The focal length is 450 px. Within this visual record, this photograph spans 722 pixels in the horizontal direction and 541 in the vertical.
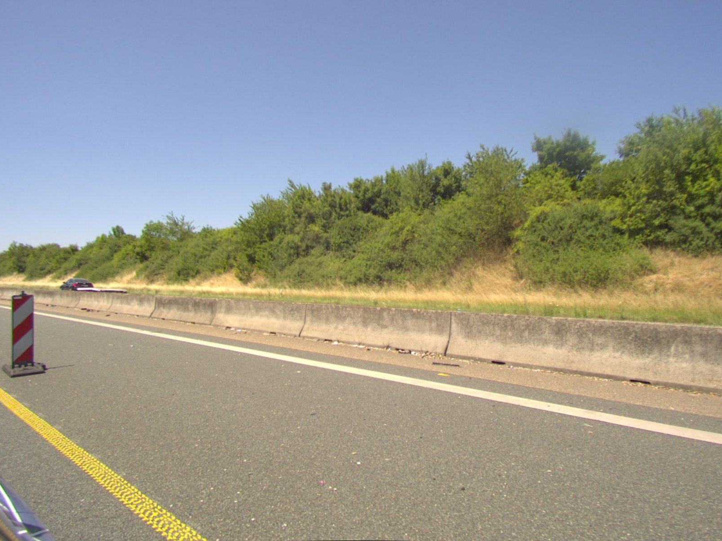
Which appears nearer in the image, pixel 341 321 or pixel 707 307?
pixel 341 321

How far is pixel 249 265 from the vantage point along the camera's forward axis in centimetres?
4834

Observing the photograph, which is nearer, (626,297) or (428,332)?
(428,332)

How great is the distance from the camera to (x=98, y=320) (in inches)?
610

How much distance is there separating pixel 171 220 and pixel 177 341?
65.2m

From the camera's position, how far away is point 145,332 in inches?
470

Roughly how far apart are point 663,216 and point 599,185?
319 inches

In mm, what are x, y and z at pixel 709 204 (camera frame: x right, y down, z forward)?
(19643, -3621, 25451)

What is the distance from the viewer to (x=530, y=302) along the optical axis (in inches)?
995

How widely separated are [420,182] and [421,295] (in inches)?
579

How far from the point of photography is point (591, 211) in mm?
28942

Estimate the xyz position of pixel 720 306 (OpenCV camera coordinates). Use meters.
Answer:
(16.37, 1.58, 20.57)

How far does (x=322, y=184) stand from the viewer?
56.1 metres

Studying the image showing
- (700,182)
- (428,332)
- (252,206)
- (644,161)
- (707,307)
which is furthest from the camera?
(252,206)

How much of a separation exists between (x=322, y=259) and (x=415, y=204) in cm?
1048

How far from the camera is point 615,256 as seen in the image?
27042 mm

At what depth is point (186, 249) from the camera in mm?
63935

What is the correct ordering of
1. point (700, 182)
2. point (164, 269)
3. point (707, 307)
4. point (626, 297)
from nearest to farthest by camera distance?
point (707, 307) → point (626, 297) → point (700, 182) → point (164, 269)

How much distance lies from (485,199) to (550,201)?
183 inches

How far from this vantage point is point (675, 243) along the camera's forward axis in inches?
1047

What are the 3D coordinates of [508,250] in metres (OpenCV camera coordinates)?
(10.89, -1.42, 33.23)

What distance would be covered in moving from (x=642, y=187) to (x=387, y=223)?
22.1 metres

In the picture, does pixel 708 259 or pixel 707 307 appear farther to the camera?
pixel 708 259
